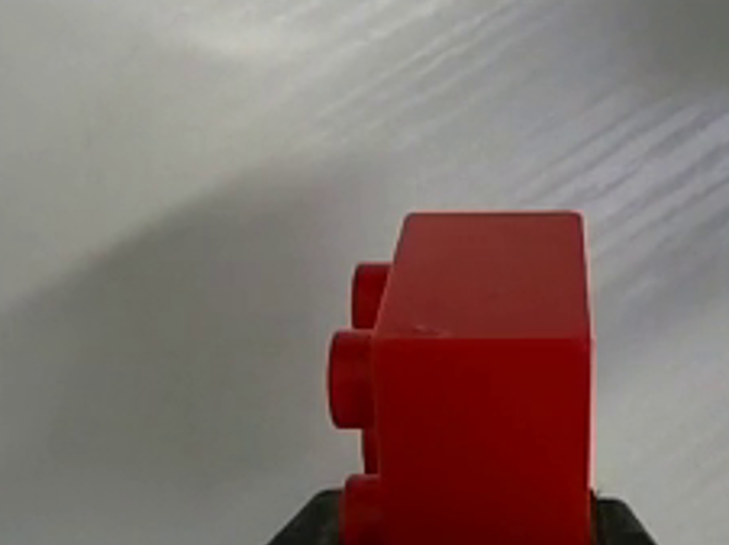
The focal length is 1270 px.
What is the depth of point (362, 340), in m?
0.117
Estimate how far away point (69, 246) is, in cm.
16.5
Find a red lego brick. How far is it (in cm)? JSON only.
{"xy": [469, 462], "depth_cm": 11.5}
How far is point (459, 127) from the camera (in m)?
0.180
